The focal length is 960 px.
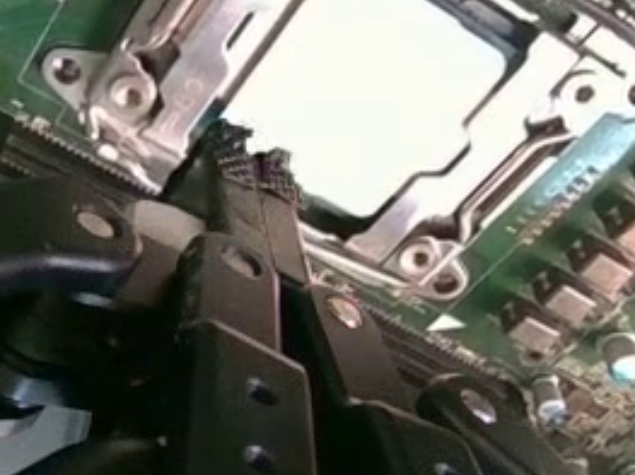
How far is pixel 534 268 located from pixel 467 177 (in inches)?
1.34

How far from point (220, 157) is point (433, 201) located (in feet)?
0.19

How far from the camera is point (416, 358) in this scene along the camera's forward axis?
0.737 feet

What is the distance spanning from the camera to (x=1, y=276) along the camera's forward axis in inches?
3.68

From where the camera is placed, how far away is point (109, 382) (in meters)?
0.11

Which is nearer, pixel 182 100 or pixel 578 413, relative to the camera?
pixel 182 100

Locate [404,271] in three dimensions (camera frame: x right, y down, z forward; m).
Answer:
(0.018, 0.007, 0.207)

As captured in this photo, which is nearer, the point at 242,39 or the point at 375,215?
the point at 242,39

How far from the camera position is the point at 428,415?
0.12 metres

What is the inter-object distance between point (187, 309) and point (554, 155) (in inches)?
4.19

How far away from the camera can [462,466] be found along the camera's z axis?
0.328 feet

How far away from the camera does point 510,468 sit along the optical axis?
111mm

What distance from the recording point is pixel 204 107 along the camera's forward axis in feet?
0.59

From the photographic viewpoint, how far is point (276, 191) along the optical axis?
154mm

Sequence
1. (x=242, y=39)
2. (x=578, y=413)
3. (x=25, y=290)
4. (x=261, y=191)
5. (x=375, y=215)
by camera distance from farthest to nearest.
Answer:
(x=578, y=413) → (x=375, y=215) → (x=242, y=39) → (x=261, y=191) → (x=25, y=290)

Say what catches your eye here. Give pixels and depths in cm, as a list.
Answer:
- cpu cover (194, 1): 16.9 cm

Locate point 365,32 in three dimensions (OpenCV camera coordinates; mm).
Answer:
(8, -36, 172)

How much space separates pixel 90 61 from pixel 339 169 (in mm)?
52
